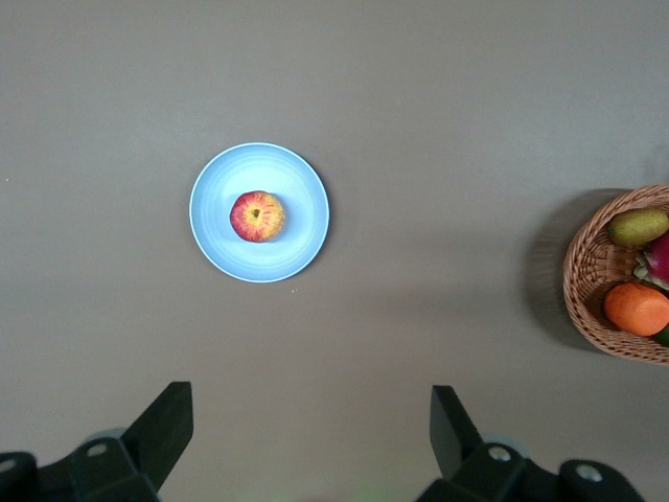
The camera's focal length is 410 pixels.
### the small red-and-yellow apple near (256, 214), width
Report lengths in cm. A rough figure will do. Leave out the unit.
7

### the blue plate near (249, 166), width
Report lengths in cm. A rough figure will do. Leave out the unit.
20

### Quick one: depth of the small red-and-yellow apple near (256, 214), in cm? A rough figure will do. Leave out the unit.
54

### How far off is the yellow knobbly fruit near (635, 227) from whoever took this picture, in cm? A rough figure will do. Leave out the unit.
53

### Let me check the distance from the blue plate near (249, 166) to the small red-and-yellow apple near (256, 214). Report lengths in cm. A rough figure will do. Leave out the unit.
9

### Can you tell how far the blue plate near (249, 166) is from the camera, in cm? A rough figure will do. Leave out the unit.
58

